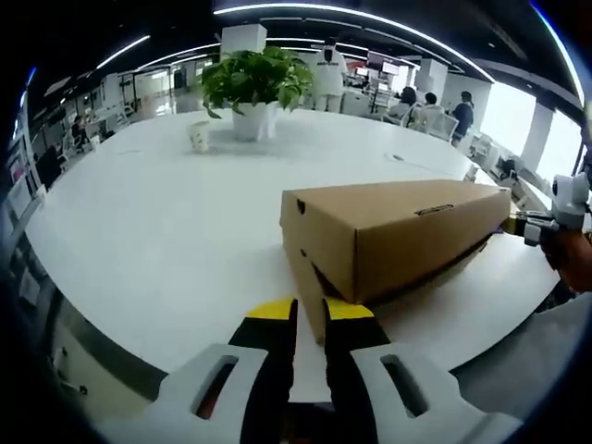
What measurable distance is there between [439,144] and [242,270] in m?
1.23

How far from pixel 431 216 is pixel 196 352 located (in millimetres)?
248

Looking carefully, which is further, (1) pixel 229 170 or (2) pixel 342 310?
(1) pixel 229 170

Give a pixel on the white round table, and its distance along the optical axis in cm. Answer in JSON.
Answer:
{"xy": [157, 222], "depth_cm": 28.2}

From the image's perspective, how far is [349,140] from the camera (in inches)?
25.90

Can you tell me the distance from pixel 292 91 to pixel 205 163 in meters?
0.31

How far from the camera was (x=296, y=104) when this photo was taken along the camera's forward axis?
53.1cm

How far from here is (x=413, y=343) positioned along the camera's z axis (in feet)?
0.56

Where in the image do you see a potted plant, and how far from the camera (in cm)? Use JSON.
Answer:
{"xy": [250, 81], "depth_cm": 41.8}

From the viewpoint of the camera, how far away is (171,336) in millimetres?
153

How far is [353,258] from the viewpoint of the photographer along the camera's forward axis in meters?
0.09

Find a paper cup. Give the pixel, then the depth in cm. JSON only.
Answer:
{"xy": [199, 136], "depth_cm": 46.5}

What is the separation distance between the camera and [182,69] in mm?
3632

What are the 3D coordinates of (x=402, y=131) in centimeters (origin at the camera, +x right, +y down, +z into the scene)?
(56.2, -47.1, 94.4)

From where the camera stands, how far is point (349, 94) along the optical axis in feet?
8.80

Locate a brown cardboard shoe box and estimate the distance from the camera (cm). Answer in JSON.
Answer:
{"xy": [398, 231], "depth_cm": 9.4}

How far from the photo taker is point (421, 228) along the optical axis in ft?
0.33

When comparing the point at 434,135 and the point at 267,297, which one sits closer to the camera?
the point at 267,297

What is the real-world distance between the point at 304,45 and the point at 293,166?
6772 millimetres

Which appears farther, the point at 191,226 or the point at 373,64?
the point at 373,64

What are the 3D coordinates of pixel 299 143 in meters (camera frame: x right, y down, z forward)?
(-0.015, -0.218, 0.578)
